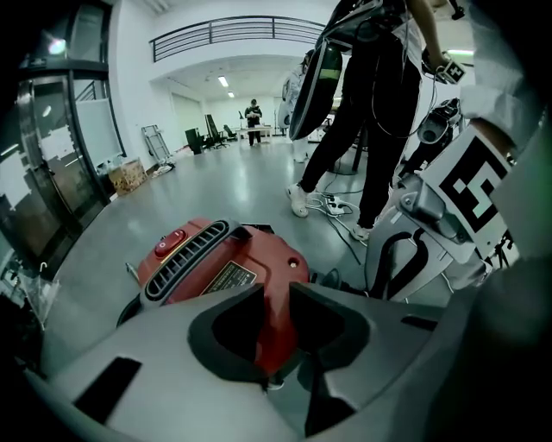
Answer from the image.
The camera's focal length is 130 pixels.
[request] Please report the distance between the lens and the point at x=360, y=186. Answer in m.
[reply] 1.313 meters
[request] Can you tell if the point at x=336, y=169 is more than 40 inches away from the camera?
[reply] yes
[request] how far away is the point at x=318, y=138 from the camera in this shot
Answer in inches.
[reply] 140.7 inches
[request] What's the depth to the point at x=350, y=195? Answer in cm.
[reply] 117.6 centimeters
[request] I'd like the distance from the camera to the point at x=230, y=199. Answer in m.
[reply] 1.157 meters
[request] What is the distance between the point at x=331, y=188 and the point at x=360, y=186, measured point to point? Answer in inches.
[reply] 15.2 inches
